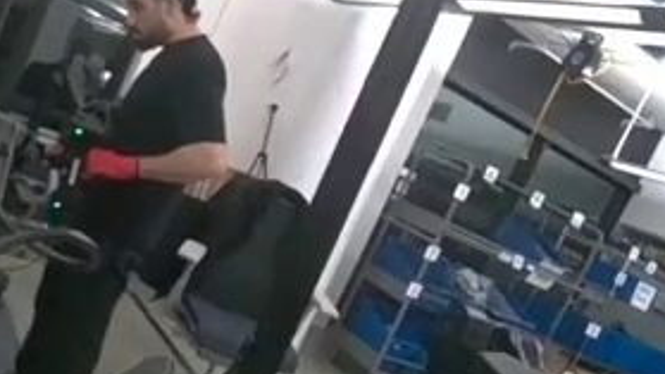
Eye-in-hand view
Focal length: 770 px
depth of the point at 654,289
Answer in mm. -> About 5461 mm
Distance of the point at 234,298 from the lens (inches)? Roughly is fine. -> About 126 in
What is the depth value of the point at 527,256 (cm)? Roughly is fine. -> About 525 cm
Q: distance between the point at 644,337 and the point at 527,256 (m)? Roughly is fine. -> About 1.07 m
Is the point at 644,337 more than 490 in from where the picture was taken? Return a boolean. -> False
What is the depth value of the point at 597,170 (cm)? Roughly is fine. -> About 565 cm
